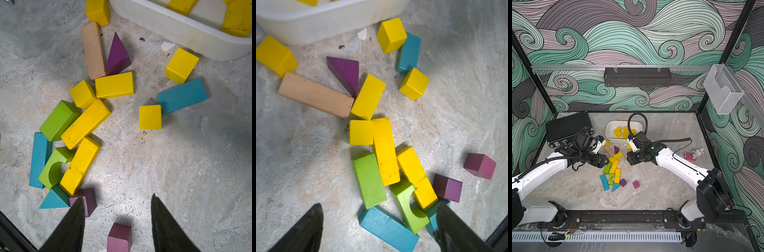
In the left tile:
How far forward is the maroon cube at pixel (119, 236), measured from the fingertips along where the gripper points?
Approx. 2.0 inches.

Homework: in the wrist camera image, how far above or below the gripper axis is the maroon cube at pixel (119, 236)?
Down 5.2 inches.

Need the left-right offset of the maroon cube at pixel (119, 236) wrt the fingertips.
Right 0.2 inches.

